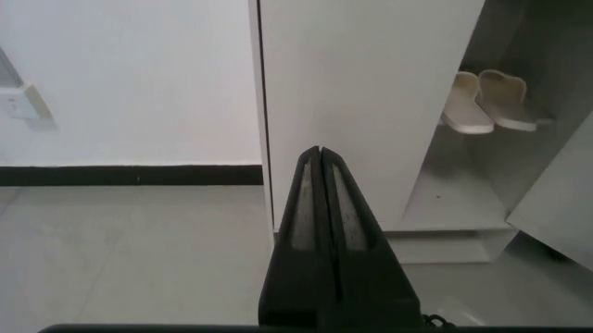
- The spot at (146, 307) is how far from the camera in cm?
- approx. 60.5 centimetres
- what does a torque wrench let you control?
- How tightly a fastener is turned
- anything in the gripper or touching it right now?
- No, the gripper doesn't seem to be holding or touching anything.
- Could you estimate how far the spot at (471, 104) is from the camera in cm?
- approx. 50.4 centimetres
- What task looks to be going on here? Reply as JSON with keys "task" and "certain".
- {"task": "possibly getting or storing slippers in a cabinet", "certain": false}
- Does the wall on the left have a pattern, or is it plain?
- It's plain white, with a dark strip along the bottom.
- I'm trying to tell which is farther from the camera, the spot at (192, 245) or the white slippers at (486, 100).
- the spot at (192, 245)
